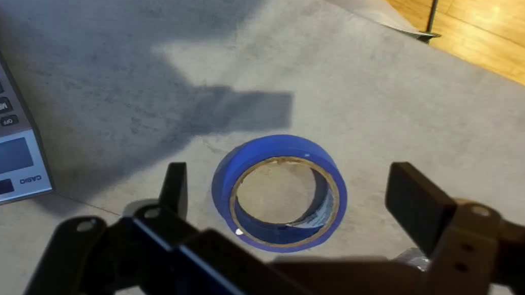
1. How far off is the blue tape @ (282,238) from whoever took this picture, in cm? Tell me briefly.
The distance from the camera to the blue tape @ (282,238) is 29.6 cm.
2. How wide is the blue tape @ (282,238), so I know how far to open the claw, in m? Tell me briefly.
Edge to edge, the blue tape @ (282,238) spans 0.090 m.
